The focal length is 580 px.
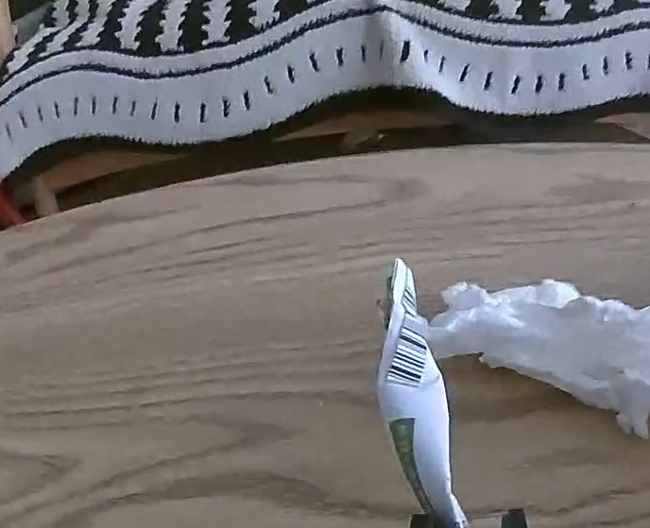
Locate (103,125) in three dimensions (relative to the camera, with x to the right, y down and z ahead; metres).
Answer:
(-0.316, -0.204, 0.767)

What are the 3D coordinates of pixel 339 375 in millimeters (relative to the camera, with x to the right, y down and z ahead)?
(5, 39, 201)

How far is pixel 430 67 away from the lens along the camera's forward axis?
2.273 ft

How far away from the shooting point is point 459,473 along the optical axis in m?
0.161

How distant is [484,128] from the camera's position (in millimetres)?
727

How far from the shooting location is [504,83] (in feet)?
2.291

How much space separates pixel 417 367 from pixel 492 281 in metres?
0.131

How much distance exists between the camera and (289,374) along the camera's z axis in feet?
0.676

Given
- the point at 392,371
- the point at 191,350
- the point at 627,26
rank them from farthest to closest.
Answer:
1. the point at 627,26
2. the point at 191,350
3. the point at 392,371

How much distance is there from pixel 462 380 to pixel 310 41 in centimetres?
60.6

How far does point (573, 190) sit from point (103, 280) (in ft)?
0.785

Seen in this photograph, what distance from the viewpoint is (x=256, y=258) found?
267 mm

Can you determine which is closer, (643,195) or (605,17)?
(643,195)

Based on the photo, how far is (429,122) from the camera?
73.1 cm

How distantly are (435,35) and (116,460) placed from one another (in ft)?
2.076

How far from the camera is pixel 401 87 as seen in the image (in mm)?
706

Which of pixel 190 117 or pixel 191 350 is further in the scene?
pixel 190 117

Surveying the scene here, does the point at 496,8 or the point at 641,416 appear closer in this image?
the point at 641,416

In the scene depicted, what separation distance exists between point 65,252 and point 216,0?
1.774 feet

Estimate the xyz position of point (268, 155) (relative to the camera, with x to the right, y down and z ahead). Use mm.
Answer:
(-80, -149, 786)

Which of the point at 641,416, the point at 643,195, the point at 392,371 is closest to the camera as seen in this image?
the point at 392,371

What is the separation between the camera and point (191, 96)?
2.433 ft

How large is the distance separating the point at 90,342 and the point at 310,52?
0.554 m
